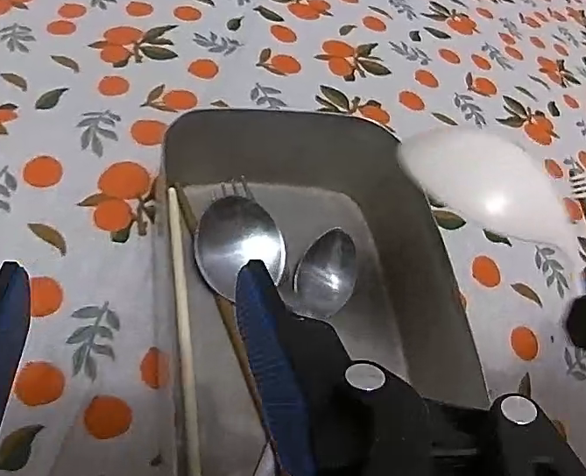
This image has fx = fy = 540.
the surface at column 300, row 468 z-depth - 8 centimeters.
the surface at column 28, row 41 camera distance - 31 centimeters.
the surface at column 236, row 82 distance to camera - 34 centimeters.
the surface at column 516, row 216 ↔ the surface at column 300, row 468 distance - 11 centimeters.
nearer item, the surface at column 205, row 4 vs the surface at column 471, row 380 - The surface at column 471, row 380.
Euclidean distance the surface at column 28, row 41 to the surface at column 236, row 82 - 15 centimeters.
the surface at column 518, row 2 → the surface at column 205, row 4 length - 40 centimeters.
